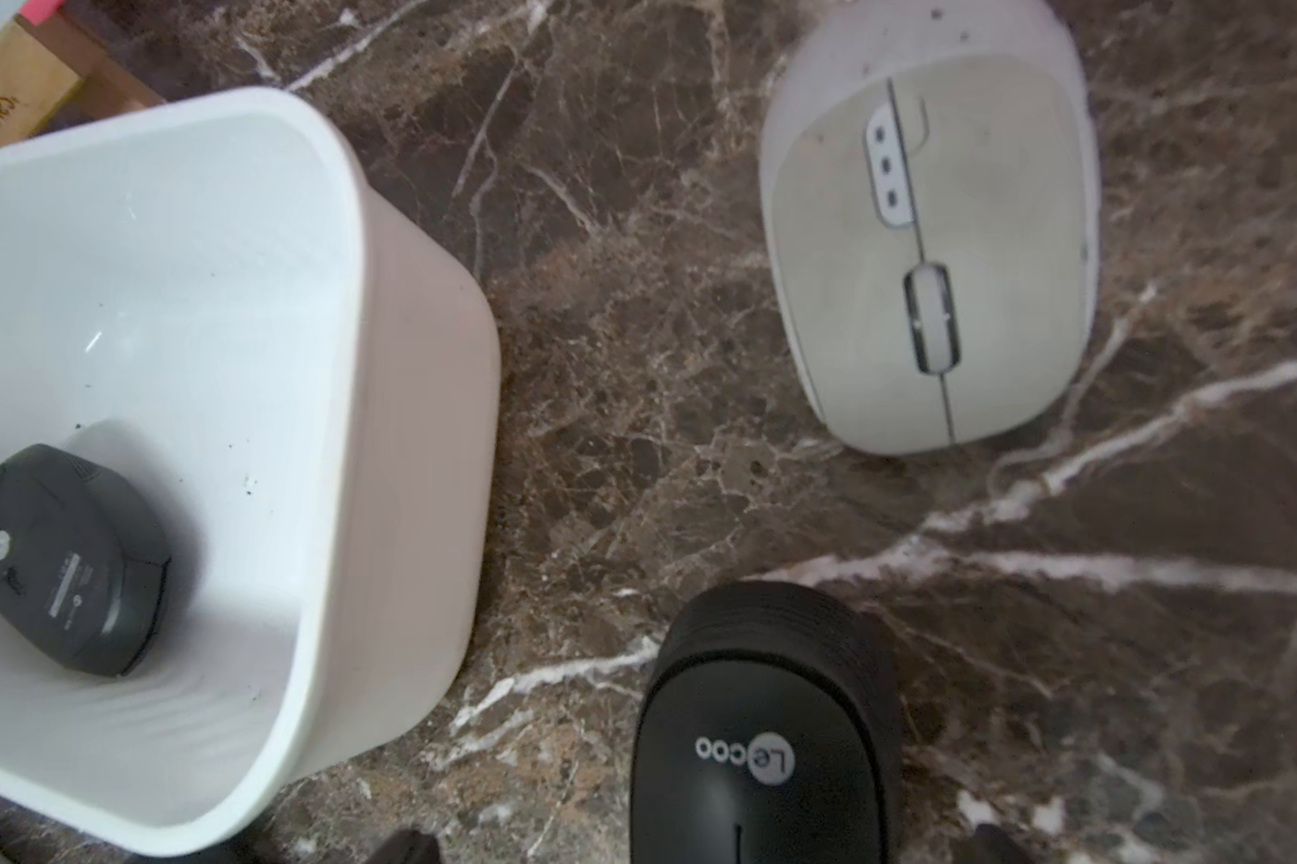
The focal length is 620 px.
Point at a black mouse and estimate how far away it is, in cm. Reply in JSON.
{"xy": [771, 738], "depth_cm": 12.5}
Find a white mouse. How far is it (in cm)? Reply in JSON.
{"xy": [931, 168], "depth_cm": 11.6}
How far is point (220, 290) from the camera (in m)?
0.244
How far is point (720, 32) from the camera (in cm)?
17.8
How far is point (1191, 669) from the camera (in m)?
0.127
